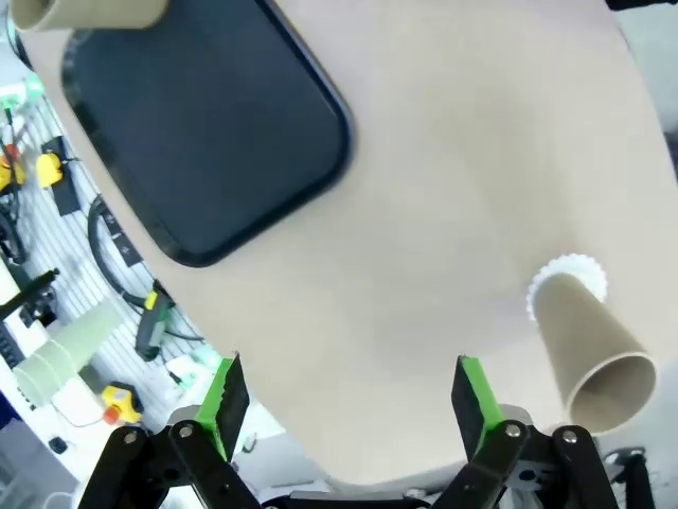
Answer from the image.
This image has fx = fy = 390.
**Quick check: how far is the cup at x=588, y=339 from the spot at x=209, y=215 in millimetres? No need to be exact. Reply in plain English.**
The cup at x=588, y=339 and the spot at x=209, y=215 are 361 mm apart.

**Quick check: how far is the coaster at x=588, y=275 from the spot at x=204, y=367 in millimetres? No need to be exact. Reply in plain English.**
The coaster at x=588, y=275 and the spot at x=204, y=367 are 627 mm apart.

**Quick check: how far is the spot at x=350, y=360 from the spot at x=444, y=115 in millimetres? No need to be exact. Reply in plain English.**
The spot at x=350, y=360 and the spot at x=444, y=115 are 287 mm apart.

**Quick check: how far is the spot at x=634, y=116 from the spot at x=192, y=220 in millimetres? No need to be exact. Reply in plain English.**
The spot at x=634, y=116 and the spot at x=192, y=220 are 459 mm apart.

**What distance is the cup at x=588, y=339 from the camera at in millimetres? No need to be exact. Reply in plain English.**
Looking through the camera, the cup at x=588, y=339 is about 230 mm away.

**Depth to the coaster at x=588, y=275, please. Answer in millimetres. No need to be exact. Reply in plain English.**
By my estimate, the coaster at x=588, y=275 is 330 mm from the camera.

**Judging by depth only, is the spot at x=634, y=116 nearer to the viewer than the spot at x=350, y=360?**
Yes.

